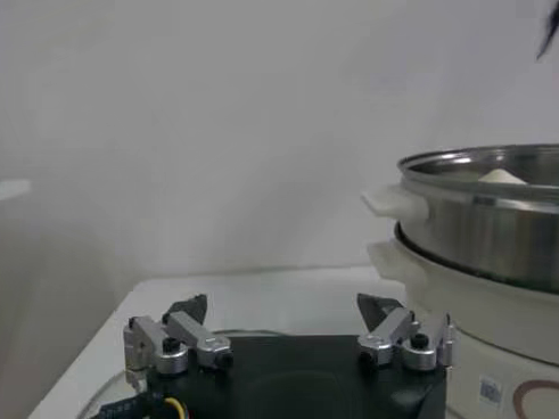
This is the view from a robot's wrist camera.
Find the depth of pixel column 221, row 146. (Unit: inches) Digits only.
26.2
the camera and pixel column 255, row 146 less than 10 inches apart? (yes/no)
No.
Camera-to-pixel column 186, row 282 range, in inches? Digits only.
26.9
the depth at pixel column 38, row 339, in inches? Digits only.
29.6
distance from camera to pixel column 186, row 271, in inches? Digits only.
28.3
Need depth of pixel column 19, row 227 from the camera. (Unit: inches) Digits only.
27.2
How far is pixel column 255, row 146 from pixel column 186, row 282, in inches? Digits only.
11.0
